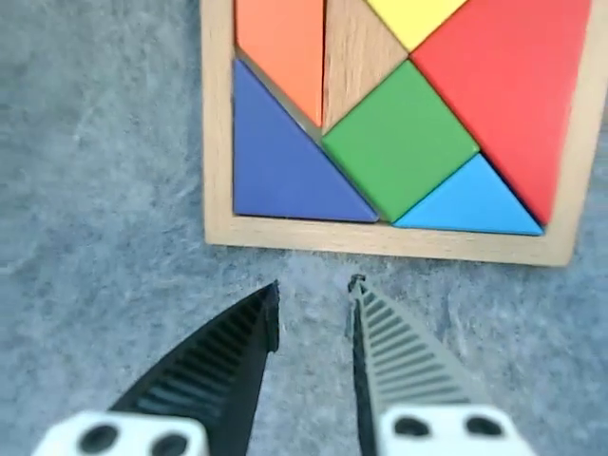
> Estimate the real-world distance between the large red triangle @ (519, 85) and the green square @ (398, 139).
Close to 4 centimetres.
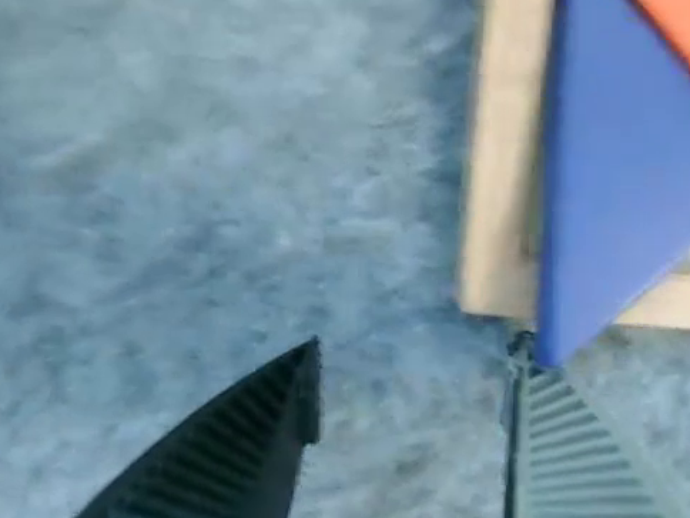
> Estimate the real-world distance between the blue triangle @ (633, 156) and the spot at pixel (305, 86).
Close to 6 centimetres.
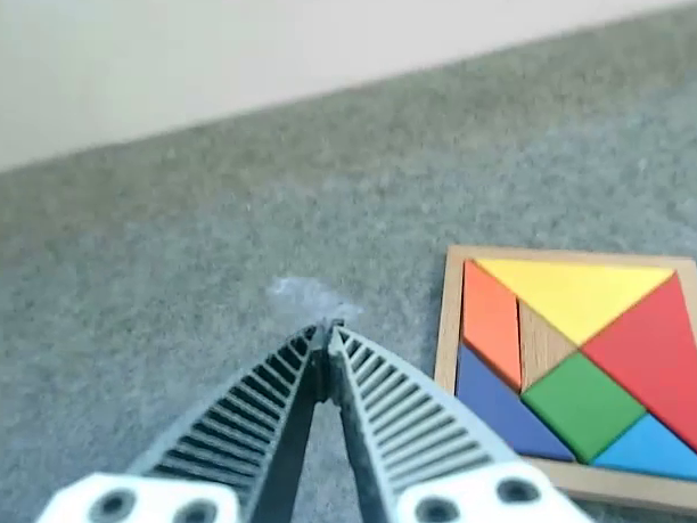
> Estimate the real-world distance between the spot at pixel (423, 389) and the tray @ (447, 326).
Close to 21 centimetres.
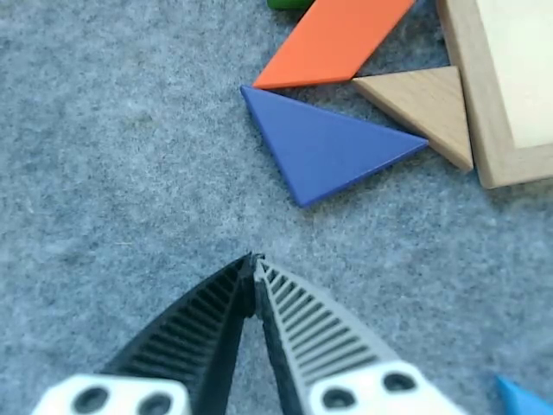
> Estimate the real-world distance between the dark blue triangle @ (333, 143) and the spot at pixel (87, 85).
Close to 10 centimetres.
